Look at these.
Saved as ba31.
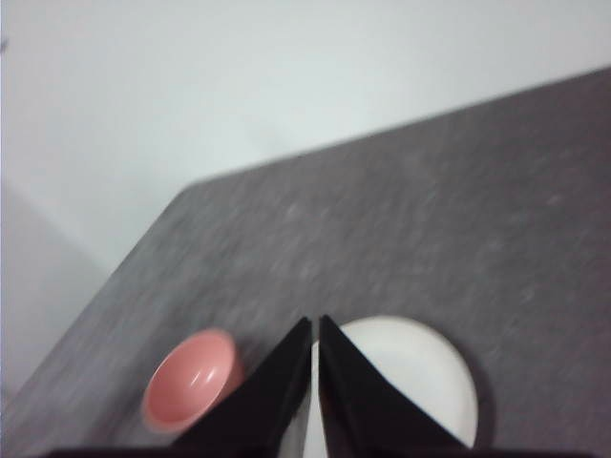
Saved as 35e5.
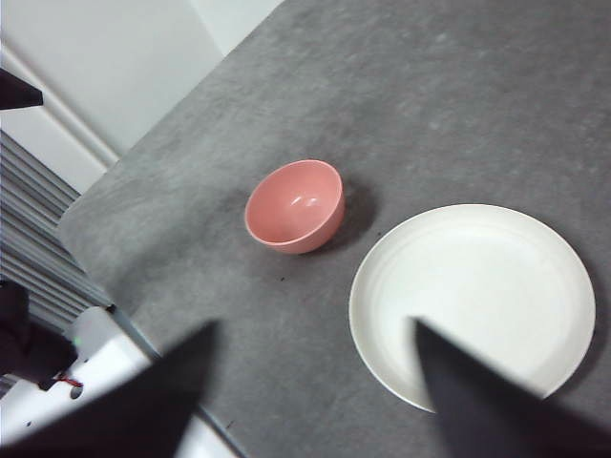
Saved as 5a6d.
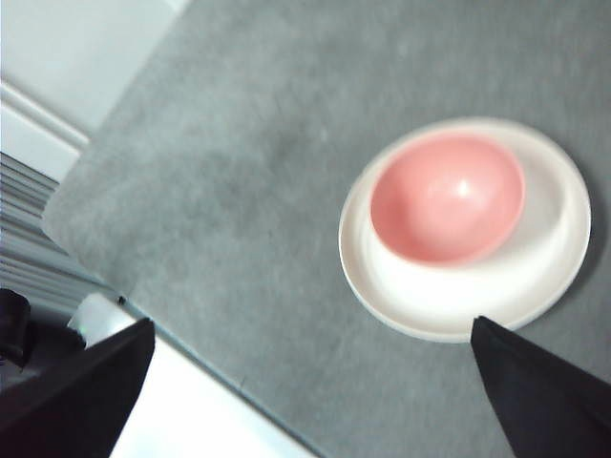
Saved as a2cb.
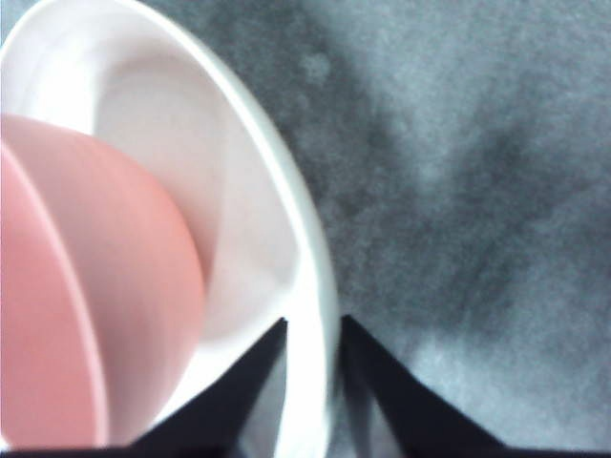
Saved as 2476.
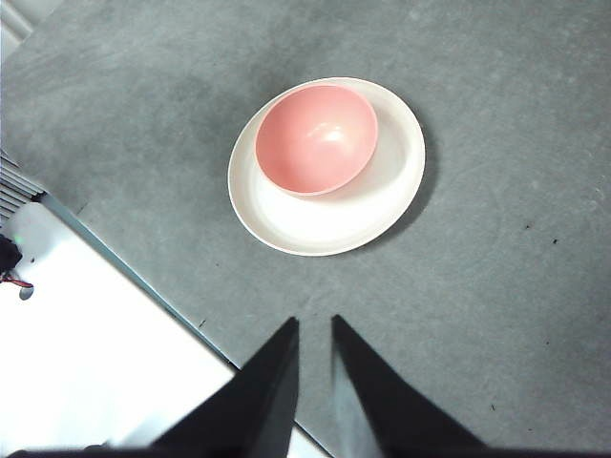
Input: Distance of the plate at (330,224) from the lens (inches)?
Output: The distance between the lens and the plate at (330,224) is 16.7 in.
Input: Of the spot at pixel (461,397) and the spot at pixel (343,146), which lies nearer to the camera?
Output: Of the spot at pixel (461,397) and the spot at pixel (343,146), the lower depth value goes to the spot at pixel (461,397).
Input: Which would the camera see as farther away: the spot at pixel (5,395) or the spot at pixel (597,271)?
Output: Of the spot at pixel (5,395) and the spot at pixel (597,271), the one with the larger depth is the spot at pixel (5,395).
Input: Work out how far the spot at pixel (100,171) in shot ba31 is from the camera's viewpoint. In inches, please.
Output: The distance from the camera to the spot at pixel (100,171) in shot ba31 is 45.9 in.
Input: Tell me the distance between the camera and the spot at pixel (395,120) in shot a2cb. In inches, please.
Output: Seen from the camera, the spot at pixel (395,120) in shot a2cb lies at a depth of 4.5 in.
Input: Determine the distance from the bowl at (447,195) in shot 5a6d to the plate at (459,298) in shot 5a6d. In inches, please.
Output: Measured point to point, the bowl at (447,195) in shot 5a6d and the plate at (459,298) in shot 5a6d are 3.9 in apart.
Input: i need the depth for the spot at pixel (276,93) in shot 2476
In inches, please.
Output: The depth of the spot at pixel (276,93) in shot 2476 is 20.2 in.
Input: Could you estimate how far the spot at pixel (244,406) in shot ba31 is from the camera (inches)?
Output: The distance between the lens and the spot at pixel (244,406) in shot ba31 is 3.0 in.
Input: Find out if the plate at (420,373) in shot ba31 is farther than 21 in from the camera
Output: no
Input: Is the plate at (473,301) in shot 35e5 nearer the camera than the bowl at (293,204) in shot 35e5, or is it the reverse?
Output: Comparing the plate at (473,301) in shot 35e5 and the bowl at (293,204) in shot 35e5, the smaller distance from the camera belongs to the plate.
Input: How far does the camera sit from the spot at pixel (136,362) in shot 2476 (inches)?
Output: The camera's distance to the spot at pixel (136,362) in shot 2476 comes out to 16.9 in.
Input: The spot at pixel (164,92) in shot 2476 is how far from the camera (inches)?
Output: Seen from the camera, the spot at pixel (164,92) in shot 2476 lies at a depth of 22.0 in.
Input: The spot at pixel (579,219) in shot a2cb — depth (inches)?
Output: The range from the camera to the spot at pixel (579,219) in shot a2cb is 3.8 in.
